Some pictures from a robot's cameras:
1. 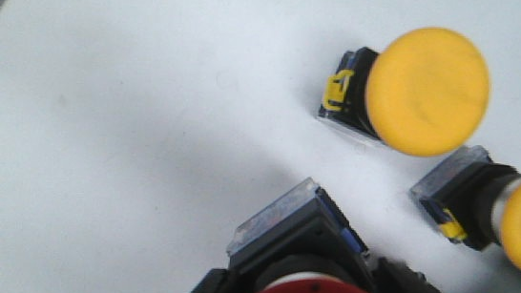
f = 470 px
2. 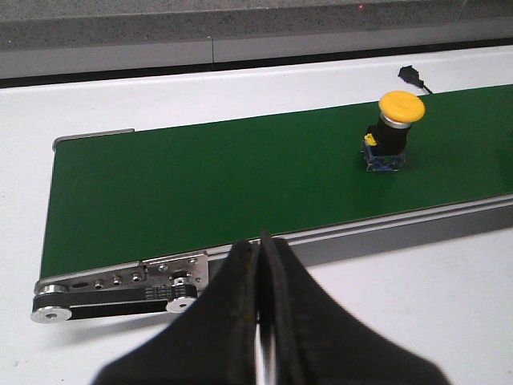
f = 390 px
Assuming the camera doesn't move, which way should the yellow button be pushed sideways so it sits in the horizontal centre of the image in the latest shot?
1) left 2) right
1
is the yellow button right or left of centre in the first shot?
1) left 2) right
2
